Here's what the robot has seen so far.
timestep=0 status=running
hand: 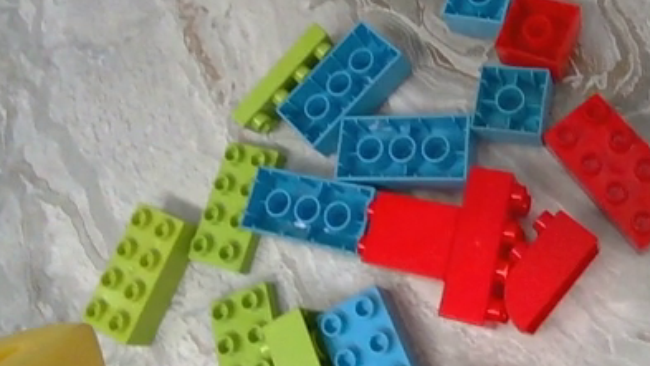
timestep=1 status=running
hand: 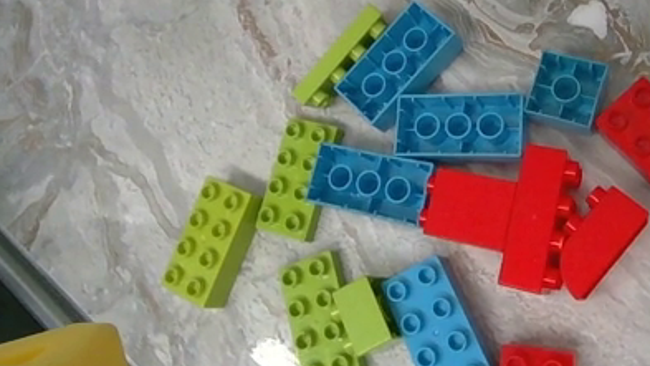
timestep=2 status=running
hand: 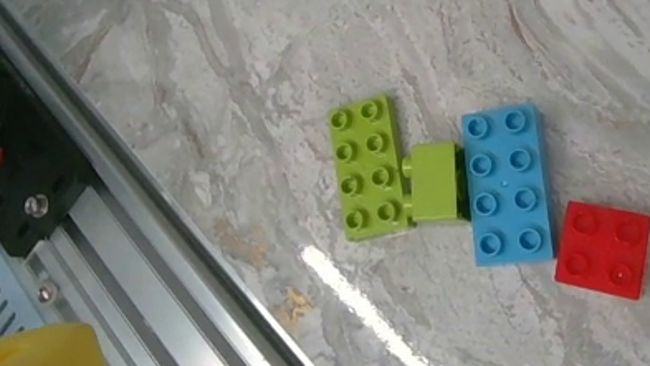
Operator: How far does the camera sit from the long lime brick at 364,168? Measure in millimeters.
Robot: 300mm.
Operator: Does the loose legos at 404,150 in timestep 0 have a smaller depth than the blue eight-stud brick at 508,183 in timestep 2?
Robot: No.
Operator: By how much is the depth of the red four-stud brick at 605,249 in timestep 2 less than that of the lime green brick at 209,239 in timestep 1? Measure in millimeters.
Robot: 104mm.
